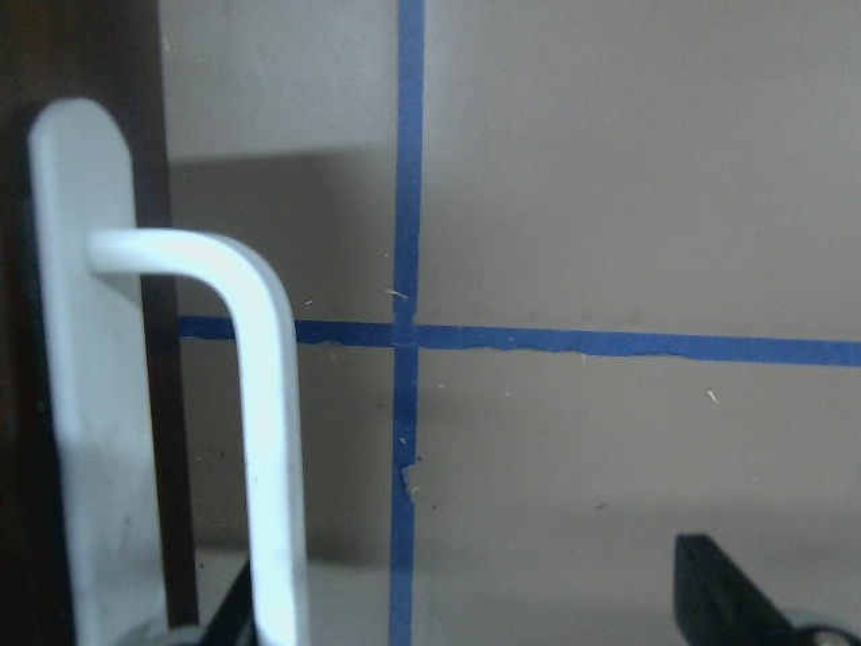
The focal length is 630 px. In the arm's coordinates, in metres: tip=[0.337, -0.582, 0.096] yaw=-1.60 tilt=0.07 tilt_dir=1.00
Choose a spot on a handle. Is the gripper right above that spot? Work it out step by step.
Handle: pixel (219, 261)
Where the gripper would land: (478, 449)
Error right in the picture ≈ -0.047 m
Error up in the picture ≈ 0.074 m
Picture right, in the arm's axes = (cos(yaw), sin(yaw)) = (cos(-1.60), sin(-1.60)) = (-0.029, -1.000)
Picture up, in the arm's axes = (-sin(yaw), cos(yaw)) = (1.000, -0.029)
Move = error right × picture right + error up × picture up = -0.047 × (-0.029, -1.000) + 0.074 × (1.000, -0.029) = (0.075, 0.045) m
New position = tip + move = (0.337, -0.582) + (0.075, 0.045) = (0.412, -0.537) m
Length of the move = √(0.075² + 0.045²) = 0.087 m
Lined up (within 0.02 m)? 0.087 ≥ 0.02, so no
